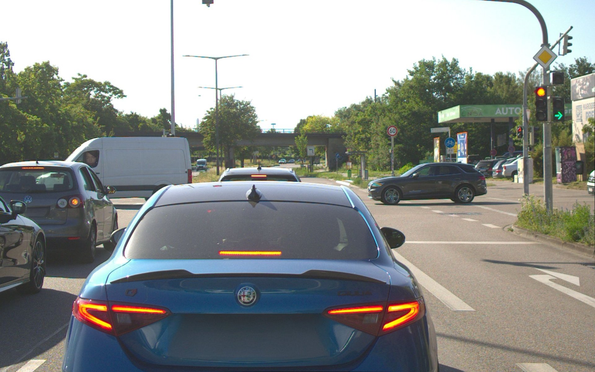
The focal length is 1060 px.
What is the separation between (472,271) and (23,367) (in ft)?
29.8

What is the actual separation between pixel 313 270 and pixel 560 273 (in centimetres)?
1141

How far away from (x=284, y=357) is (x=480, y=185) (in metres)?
37.7

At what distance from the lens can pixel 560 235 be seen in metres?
21.6

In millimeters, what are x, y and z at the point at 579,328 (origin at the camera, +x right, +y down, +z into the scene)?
(2738, 1400, 10254)

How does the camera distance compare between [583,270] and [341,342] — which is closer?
[341,342]

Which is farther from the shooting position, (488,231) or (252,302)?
(488,231)

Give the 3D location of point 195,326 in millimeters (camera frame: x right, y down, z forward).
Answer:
(-435, 623, 4607)

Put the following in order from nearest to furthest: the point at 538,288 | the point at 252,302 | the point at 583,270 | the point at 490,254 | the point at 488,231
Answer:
the point at 252,302
the point at 538,288
the point at 583,270
the point at 490,254
the point at 488,231

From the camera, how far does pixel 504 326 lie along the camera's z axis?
401 inches

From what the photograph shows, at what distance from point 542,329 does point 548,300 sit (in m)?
2.28

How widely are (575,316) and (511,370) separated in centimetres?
327

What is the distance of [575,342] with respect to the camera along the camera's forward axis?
9391 millimetres

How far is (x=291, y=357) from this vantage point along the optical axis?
4.59 metres

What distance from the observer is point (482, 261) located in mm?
17377

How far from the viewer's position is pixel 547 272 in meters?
15.8

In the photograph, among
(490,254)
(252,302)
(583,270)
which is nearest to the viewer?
(252,302)

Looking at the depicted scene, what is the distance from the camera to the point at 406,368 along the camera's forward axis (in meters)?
4.62

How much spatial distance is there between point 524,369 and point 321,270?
3625mm

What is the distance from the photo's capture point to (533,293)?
13.1 m

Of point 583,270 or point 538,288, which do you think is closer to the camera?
point 538,288

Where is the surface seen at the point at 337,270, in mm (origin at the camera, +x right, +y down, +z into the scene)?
(192, 404, 4899)

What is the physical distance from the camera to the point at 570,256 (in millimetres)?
18466
